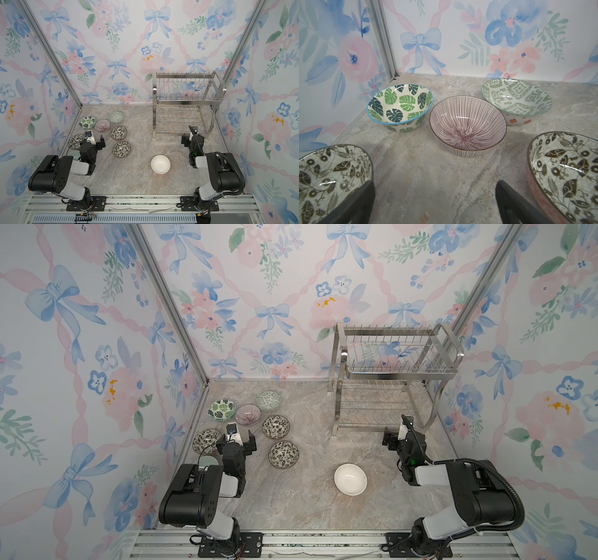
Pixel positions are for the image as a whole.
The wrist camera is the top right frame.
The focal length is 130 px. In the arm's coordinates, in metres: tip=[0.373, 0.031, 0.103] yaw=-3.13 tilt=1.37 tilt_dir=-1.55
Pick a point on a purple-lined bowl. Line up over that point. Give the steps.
Purple-lined bowl: pixel (467, 124)
Going straight down, the gripper lands at: (439, 223)
Offset right in the image ≈ 0.058 m
Offset up in the image ≈ 0.130 m
Image right, in the arm's axes = (cos(yaw), sin(yaw)) = (cos(-3.13), sin(-3.13)) = (-1.000, -0.012)
Image up, in the arm's axes = (-sin(yaw), cos(yaw)) = (0.012, -1.000)
Move = offset right × image right + offset up × image up = 0.058 × (-1.000, -0.012) + 0.130 × (0.012, -1.000) = (-0.056, -0.131) m
Goal = tip + move = (0.373, 0.031) + (-0.056, -0.131) = (0.317, -0.100) m
Length of the move = √((-0.056)² + (-0.131)²) = 0.142 m
Lined up before moving (within 0.02 m)? 0.142 ≥ 0.02, so no
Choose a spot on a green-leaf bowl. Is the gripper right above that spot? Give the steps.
Green-leaf bowl: pixel (399, 106)
Going straight down, the gripper lands at: (439, 223)
Offset right in the image ≈ -0.085 m
Offset up in the image ≈ 0.195 m
Image right, in the arm's axes = (cos(yaw), sin(yaw)) = (cos(-3.13), sin(-3.13)) = (-1.000, -0.012)
Image up, in the arm's axes = (-sin(yaw), cos(yaw)) = (0.012, -1.000)
Move = offset right × image right + offset up × image up = -0.085 × (-1.000, -0.012) + 0.195 × (0.012, -1.000) = (0.087, -0.194) m
Goal = tip + move = (0.373, 0.031) + (0.087, -0.194) = (0.460, -0.163) m
Length of the move = √(0.087² + (-0.194)²) = 0.213 m
Lined up (within 0.02 m)? 0.213 ≥ 0.02, so no
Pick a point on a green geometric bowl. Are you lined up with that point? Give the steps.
Green geometric bowl: pixel (516, 99)
Going straight down, the gripper lands at: (439, 223)
Offset right in the image ≈ 0.177 m
Offset up in the image ≈ 0.195 m
Image right, in the arm's axes = (cos(yaw), sin(yaw)) = (cos(-3.13), sin(-3.13)) = (-1.000, -0.012)
Image up, in the arm's axes = (-sin(yaw), cos(yaw)) = (0.012, -1.000)
Move = offset right × image right + offset up × image up = 0.177 × (-1.000, -0.012) + 0.195 × (0.012, -1.000) = (-0.175, -0.197) m
Goal = tip + move = (0.373, 0.031) + (-0.175, -0.197) = (0.198, -0.166) m
Length of the move = √((-0.175)² + (-0.197)²) = 0.264 m
Lined up (within 0.02 m)? 0.264 ≥ 0.02, so no
